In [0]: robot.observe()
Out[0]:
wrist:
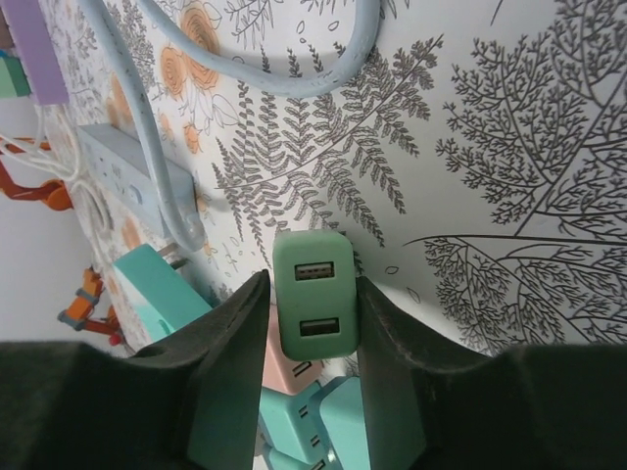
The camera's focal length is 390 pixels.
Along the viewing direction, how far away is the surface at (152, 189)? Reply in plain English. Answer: The camera is 24.0 cm from the surface at (152, 189).
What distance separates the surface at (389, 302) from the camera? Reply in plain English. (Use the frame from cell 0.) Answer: That's 10.9 cm.
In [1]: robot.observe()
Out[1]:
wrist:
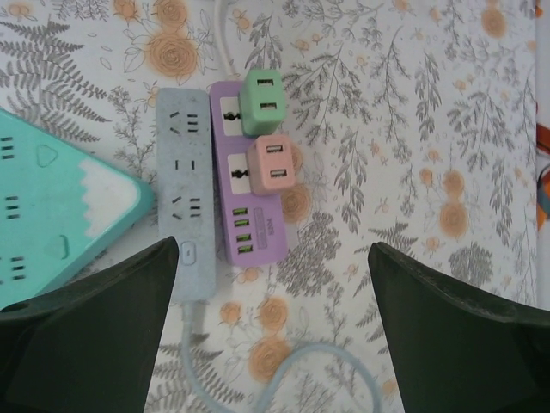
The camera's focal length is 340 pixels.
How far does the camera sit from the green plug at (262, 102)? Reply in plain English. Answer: About 24.8 cm.
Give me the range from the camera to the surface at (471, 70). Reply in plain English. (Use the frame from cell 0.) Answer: The camera is 10.0 cm from the surface at (471, 70).
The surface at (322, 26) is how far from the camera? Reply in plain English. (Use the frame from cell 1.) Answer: The camera is 35.6 cm from the surface at (322, 26).
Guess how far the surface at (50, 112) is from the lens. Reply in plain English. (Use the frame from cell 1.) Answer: It's about 27.5 cm away.
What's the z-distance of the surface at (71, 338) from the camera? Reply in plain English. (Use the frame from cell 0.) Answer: The depth is 77.2 cm.
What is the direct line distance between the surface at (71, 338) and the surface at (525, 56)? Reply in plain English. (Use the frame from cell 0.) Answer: 90.9 cm or so.
